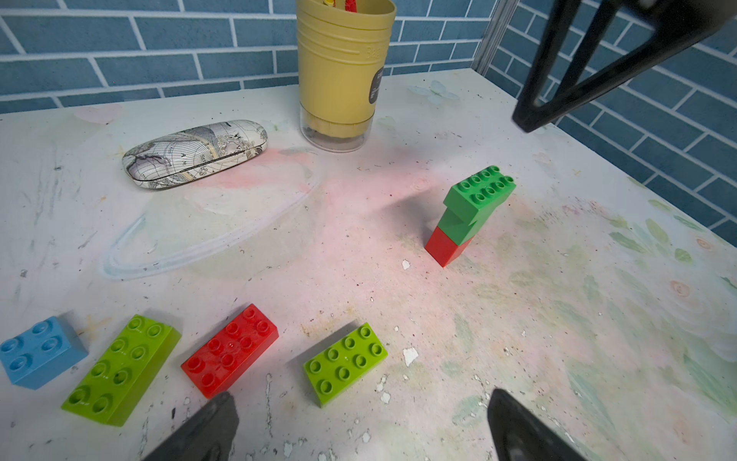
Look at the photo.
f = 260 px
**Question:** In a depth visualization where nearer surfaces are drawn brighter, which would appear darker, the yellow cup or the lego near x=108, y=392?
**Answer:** the yellow cup

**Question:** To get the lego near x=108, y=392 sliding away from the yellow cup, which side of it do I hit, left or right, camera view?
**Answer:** right

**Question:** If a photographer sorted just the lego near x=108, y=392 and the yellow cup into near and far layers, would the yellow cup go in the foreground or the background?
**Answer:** the background

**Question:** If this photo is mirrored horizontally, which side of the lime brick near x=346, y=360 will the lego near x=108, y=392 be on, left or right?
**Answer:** right

